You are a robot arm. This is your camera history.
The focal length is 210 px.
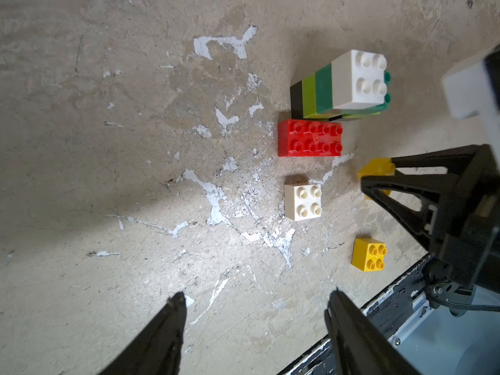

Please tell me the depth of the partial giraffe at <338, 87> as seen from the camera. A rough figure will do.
150mm
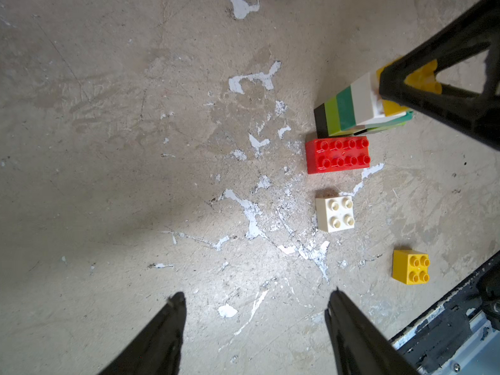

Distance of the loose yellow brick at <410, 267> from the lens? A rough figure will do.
231mm
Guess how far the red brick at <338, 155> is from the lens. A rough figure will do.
210mm
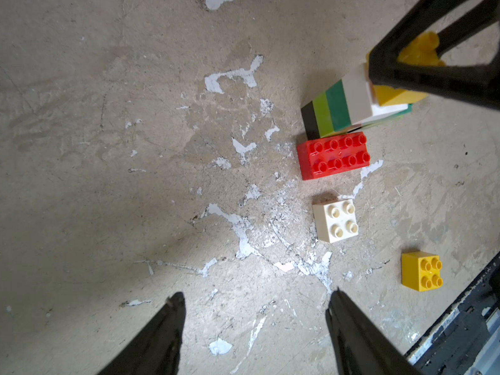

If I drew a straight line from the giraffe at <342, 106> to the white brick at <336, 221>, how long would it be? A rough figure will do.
90mm
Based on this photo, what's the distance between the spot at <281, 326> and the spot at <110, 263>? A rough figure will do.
143mm
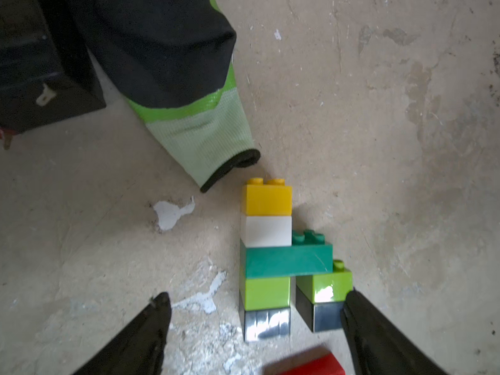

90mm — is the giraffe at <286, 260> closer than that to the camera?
nope
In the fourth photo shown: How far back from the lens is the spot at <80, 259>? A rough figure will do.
155mm
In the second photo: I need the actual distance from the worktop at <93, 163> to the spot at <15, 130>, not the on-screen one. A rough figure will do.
53mm
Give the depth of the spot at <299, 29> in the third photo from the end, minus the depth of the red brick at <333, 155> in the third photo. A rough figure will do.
35mm
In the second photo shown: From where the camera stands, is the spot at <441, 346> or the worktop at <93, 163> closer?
the worktop at <93, 163>
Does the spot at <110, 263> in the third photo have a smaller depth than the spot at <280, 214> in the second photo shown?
yep
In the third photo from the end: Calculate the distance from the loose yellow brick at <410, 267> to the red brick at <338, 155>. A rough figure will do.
148mm
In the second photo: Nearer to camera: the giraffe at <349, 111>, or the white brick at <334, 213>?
the giraffe
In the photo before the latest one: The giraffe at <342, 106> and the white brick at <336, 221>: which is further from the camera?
the white brick
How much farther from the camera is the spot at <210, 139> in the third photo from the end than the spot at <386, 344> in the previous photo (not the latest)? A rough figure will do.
135mm
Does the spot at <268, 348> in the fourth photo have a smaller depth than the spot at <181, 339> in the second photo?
nope
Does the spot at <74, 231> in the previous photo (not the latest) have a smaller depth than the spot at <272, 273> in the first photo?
yep
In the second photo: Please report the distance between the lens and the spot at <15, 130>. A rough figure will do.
165mm
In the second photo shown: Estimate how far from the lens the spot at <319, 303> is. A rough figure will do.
224mm
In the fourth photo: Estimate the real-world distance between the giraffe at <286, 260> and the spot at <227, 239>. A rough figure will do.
51mm
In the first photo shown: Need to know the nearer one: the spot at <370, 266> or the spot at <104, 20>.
the spot at <104, 20>
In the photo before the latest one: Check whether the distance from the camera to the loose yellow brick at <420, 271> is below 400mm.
yep
